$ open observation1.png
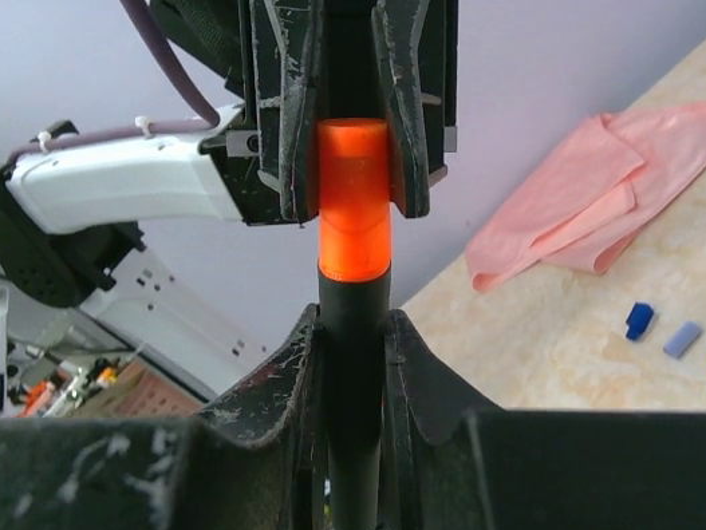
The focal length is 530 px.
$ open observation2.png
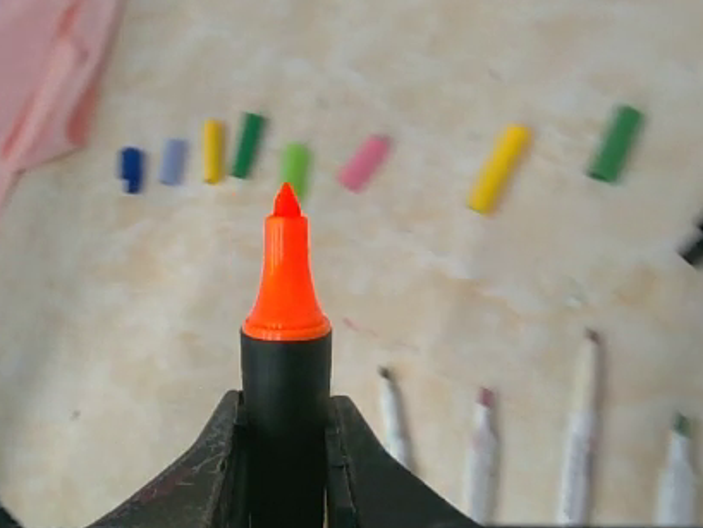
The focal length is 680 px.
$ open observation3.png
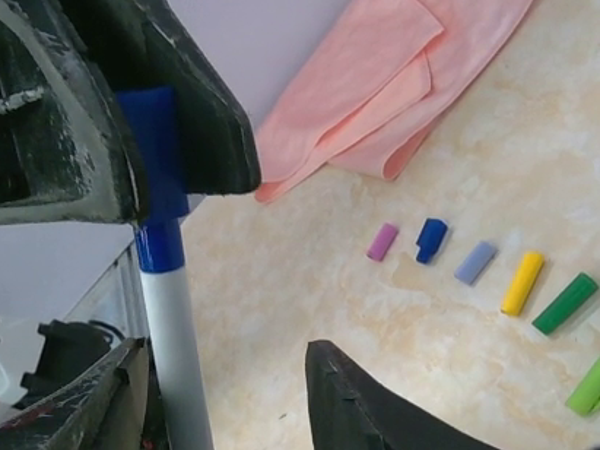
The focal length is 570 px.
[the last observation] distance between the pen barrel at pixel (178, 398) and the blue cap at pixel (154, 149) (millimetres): 50
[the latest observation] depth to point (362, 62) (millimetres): 628
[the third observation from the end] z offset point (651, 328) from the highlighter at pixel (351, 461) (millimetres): 305
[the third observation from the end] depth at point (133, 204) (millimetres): 361
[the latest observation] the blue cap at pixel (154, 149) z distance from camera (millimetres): 98
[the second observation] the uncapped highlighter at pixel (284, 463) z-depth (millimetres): 117
